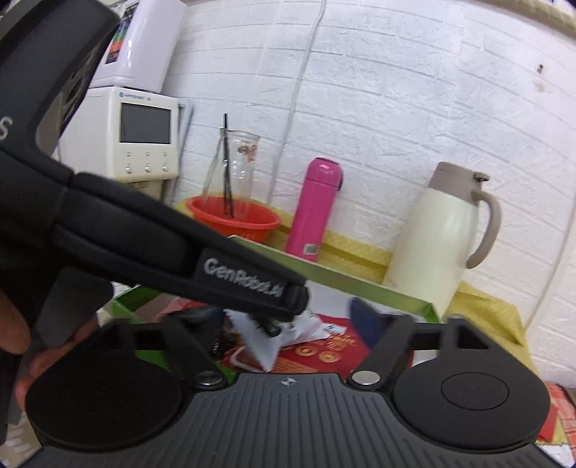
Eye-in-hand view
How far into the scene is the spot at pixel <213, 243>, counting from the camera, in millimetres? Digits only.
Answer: 67
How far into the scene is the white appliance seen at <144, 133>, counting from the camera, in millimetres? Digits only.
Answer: 545
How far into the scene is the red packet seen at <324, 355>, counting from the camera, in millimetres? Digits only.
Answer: 182
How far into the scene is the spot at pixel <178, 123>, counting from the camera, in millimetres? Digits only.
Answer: 641
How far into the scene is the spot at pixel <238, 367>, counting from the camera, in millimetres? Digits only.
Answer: 151
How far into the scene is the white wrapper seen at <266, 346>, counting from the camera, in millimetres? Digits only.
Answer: 151
